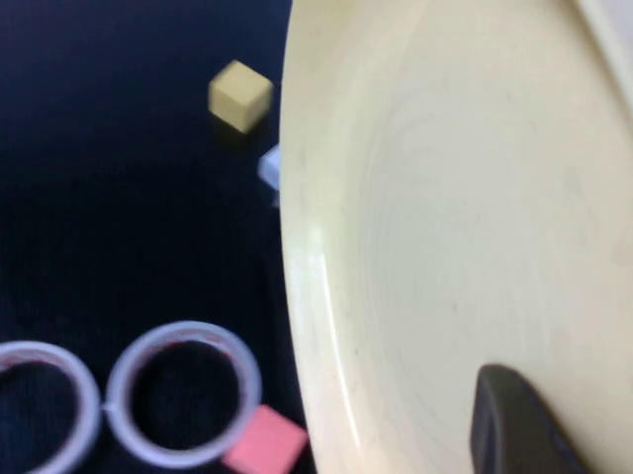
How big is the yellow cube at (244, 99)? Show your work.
Real size ≈ 5.3 cm
Edges: (212, 79), (265, 112)
Size in pixels = sqrt((265 - 212)^2 + (112 - 79)^2) = 62 px
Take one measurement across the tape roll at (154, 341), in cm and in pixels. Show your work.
Real size ≈ 9.5 cm
Edges: (122, 353), (241, 433)
Size in pixels = sqrt((241 - 122)^2 + (433 - 353)^2) = 143 px
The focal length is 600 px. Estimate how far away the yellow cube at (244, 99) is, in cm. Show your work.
Depth = focal length * real size / size in pixels = 600 * 5.3 / 62 = 51.3 cm
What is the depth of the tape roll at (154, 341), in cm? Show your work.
Depth = focal length * real size / size in pixels = 600 * 9.5 / 143 = 39.9 cm
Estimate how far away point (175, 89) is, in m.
0.516
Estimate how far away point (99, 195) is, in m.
0.462
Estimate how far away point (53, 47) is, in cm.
51.2
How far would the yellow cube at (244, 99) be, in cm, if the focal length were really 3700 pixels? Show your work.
Depth = focal length * real size / size in pixels = 3700 * 5.3 / 62 = 316.3 cm
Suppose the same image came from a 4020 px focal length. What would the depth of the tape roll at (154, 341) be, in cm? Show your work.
Depth = focal length * real size / size in pixels = 4020 * 9.5 / 143 = 267.1 cm
